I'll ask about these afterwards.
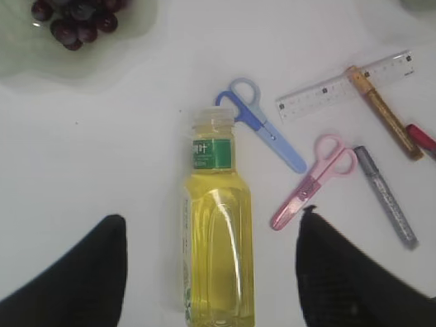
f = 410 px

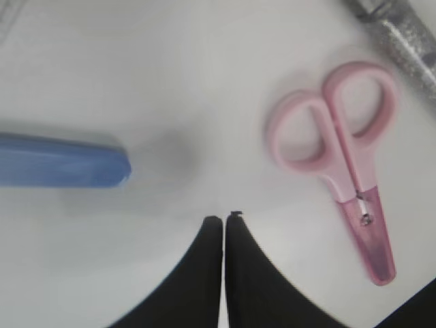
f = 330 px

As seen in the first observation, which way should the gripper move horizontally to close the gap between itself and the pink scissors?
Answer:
Right.
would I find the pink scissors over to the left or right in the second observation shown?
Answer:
Right.
